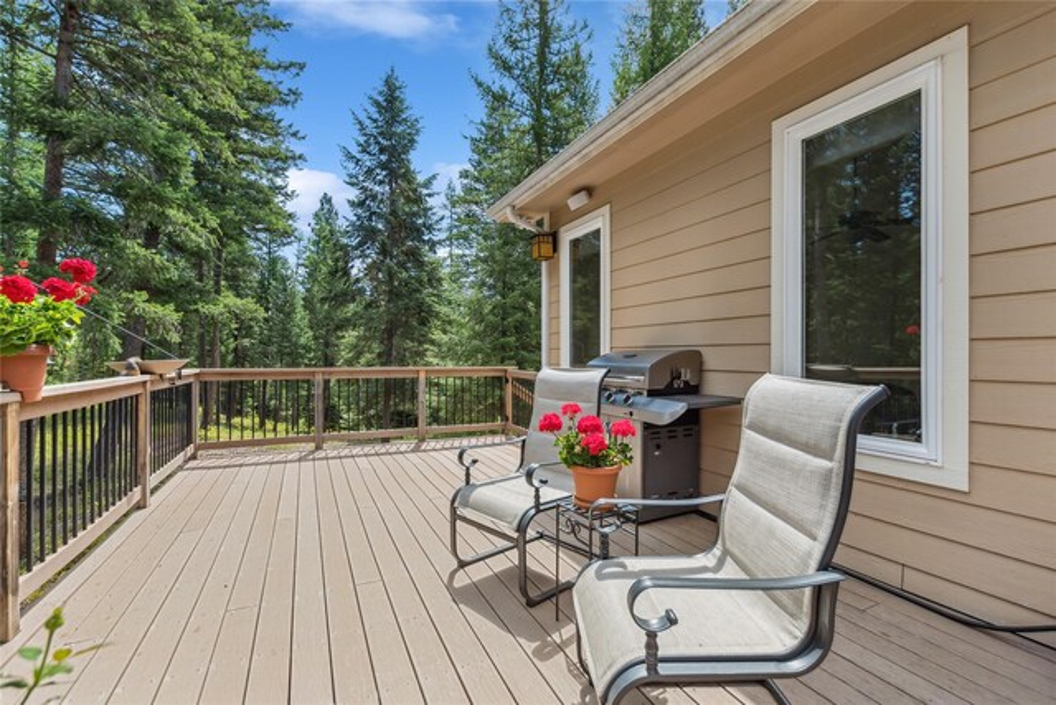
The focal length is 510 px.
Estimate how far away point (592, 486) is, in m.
2.350
